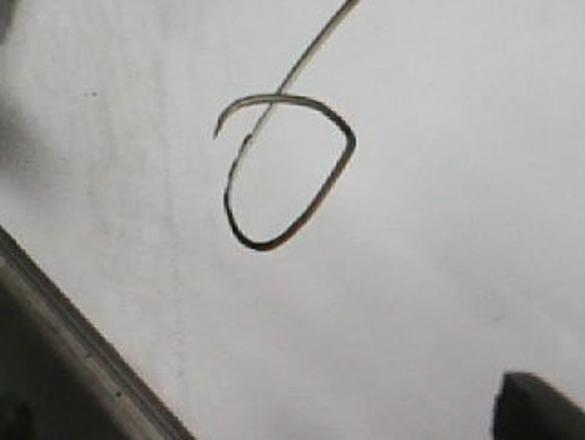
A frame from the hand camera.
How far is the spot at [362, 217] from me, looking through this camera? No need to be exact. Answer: 23 cm
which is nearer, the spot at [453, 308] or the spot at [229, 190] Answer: The spot at [453, 308]
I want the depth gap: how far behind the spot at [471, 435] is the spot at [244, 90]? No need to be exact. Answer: 3 cm
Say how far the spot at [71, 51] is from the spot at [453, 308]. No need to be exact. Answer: 16 cm
